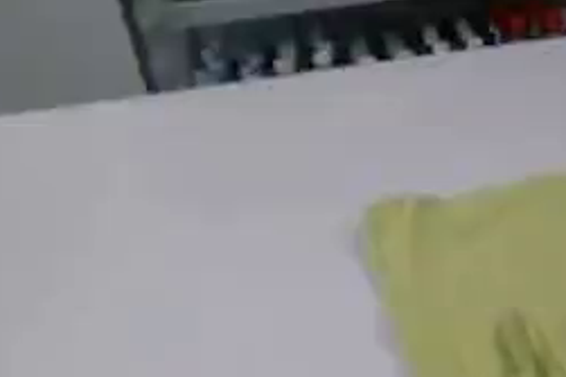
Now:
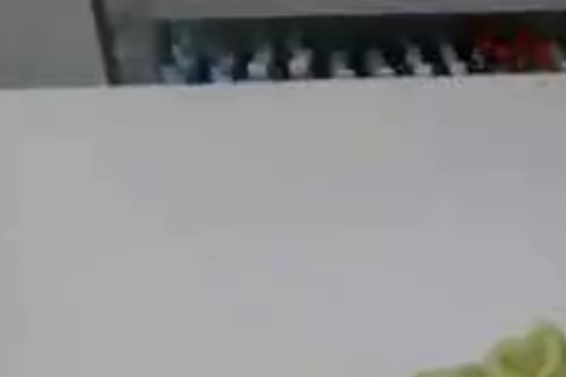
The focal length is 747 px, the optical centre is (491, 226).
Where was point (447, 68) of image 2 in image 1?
[464, 44]
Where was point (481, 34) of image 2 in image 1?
[494, 8]
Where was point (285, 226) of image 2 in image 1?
[319, 200]
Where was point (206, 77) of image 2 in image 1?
[236, 76]
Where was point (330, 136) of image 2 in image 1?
[353, 118]
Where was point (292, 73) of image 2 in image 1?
[316, 64]
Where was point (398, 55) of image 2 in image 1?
[416, 36]
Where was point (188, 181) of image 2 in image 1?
[231, 170]
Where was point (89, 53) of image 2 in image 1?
[127, 67]
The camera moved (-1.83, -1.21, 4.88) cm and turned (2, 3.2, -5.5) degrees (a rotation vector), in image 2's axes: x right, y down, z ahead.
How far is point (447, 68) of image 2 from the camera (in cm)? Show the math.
In image 1: (464, 44)
Lens distortion: small
With the camera's turn undone = (464, 44) rotated by (-2, -3.2, 5.5) degrees = (439, 67)
Parallax in x = 439 - 447 = -8 px, too small to triangulate
Depth by eye ≈ 142.7 cm
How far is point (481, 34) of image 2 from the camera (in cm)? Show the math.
In image 1: (494, 8)
Lens distortion: small
With the camera's turn undone = (494, 8) rotated by (-2, -3.2, 5.5) degrees = (472, 35)
Parallax in x = 472 - 481 = -9 px, too small to triangulate
Depth by eye ≈ 150.6 cm
